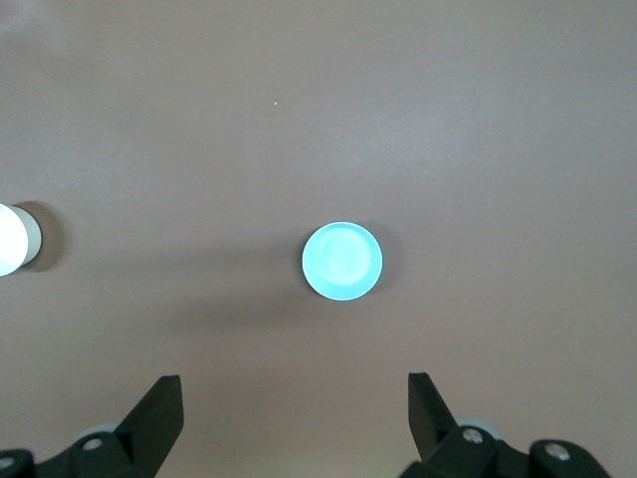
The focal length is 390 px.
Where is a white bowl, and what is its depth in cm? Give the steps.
Location: (11, 240)
Edge pixels: (21, 208), (21, 266)
Apparent size = 266 − 208 = 58 px
Physical size ≈ 9.2 cm
Distance = focal length × physical size ÷ apparent size = 390 × 9.2 ÷ 58 = 61.9 cm
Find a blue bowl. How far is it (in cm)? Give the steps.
Location: (342, 262)
Edge pixels: (302, 261), (382, 261)
Apparent size = 382 − 302 = 80 px
Physical size ≈ 12.5 cm
Distance = focal length × physical size ÷ apparent size = 390 × 12.5 ÷ 80 = 60.9 cm
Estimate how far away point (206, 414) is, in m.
0.676
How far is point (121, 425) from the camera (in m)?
0.115
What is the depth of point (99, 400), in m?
0.685
